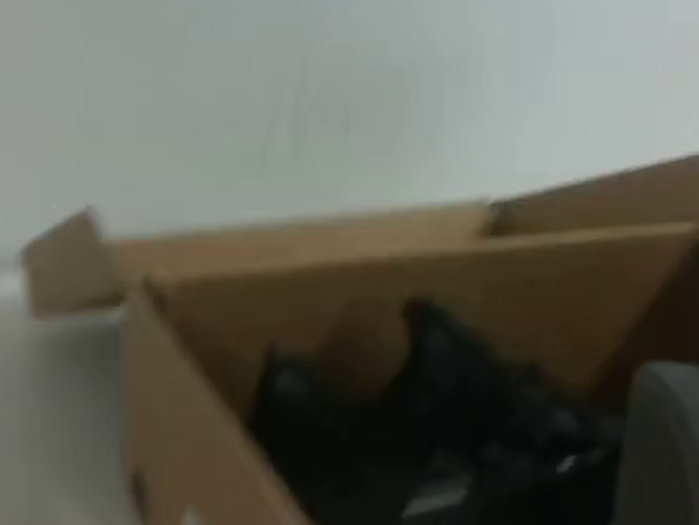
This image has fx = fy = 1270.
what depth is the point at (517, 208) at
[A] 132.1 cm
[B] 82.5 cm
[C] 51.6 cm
B
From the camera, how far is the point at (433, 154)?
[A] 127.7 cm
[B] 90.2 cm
B
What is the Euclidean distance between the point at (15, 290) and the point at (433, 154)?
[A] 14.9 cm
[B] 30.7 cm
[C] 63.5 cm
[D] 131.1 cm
B
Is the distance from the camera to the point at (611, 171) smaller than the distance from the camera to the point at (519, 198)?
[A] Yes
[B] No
B
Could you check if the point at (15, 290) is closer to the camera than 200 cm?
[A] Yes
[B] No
A
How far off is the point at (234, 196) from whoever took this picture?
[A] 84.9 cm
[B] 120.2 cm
A
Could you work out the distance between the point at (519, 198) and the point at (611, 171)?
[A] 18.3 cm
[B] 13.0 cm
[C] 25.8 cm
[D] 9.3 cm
A
